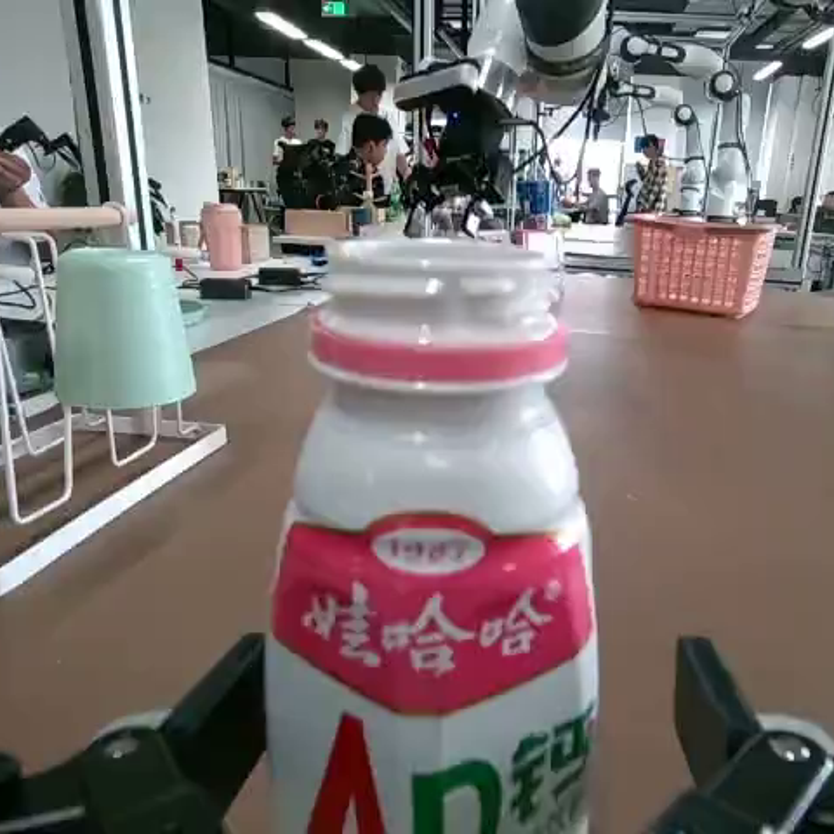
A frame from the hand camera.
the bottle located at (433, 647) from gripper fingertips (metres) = 0.067
